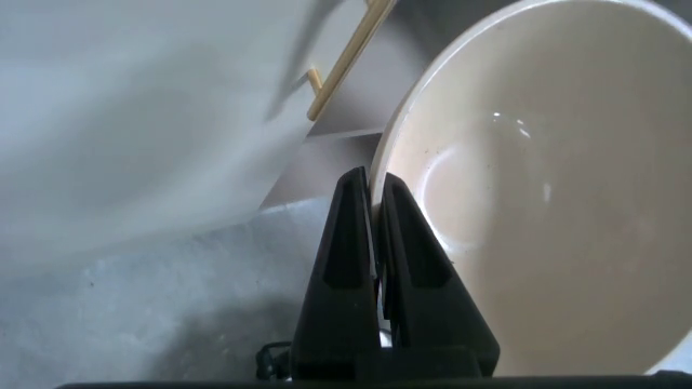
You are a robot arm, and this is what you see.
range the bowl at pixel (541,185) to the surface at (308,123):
27 centimeters
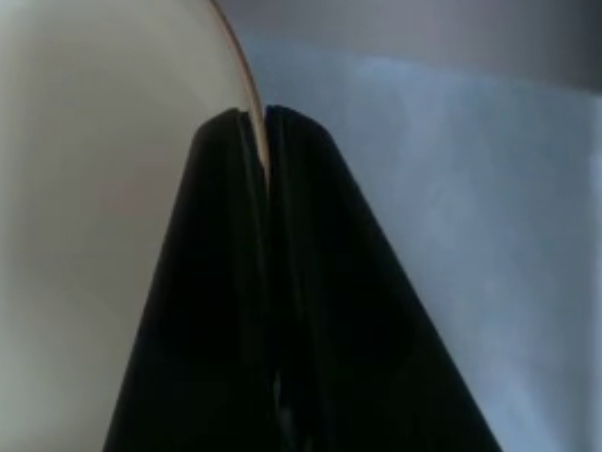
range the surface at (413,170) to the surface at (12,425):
64 centimeters
